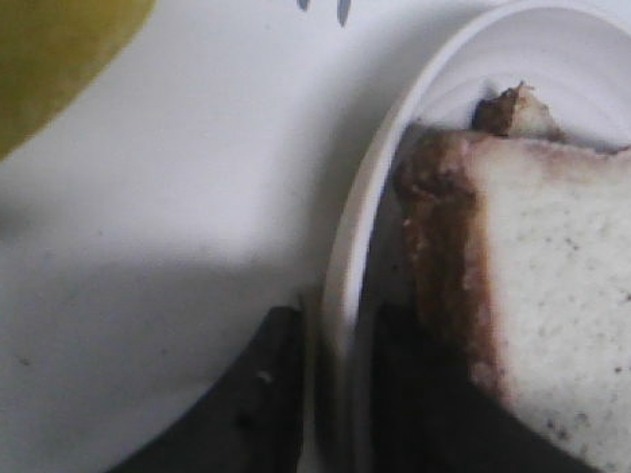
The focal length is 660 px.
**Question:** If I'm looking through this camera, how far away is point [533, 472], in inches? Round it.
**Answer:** 3 inches

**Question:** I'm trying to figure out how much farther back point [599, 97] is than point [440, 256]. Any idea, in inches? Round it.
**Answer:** 3 inches

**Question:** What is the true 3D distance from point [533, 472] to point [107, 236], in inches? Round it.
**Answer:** 3 inches

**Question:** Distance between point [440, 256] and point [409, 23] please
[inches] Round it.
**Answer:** 3 inches

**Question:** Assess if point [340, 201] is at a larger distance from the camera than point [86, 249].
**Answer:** Yes

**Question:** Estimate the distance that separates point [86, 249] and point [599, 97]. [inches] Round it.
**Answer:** 6 inches

